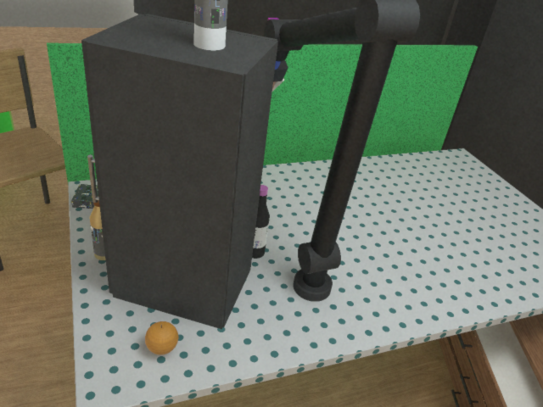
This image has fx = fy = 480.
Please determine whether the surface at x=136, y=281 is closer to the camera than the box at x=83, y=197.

yes

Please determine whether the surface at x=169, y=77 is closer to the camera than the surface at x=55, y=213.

yes

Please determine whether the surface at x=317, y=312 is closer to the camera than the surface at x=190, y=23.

no

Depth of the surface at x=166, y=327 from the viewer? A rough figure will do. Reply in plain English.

Along the camera's viewing axis, the surface at x=166, y=327 is 110 cm out.

